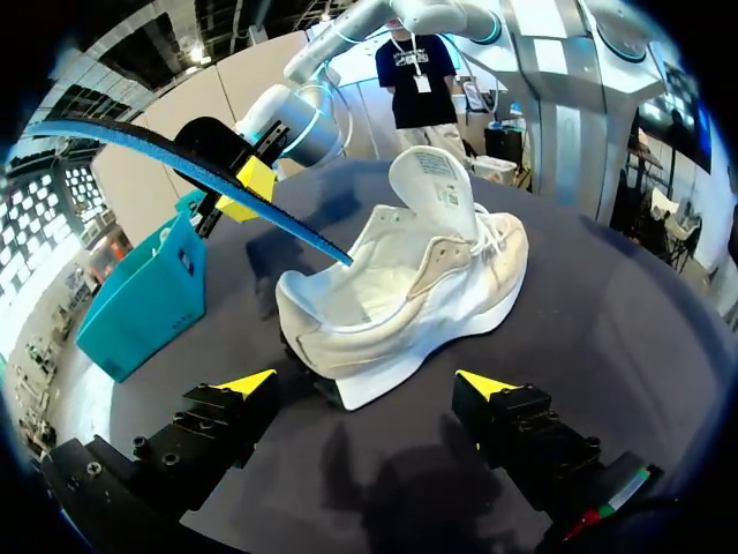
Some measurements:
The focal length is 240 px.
> How much is the distance from pixel (438, 328) to pixel (278, 192) (m)?
0.804 metres
> How far away from the viewer does pixel (262, 469) sit (m)?
0.161 metres
> Of pixel (209, 268) and pixel (318, 335), which one is farther from the camera?
Pixel (209, 268)
> How far off is pixel (278, 192) from whoever took this picture (m)?
0.796 metres
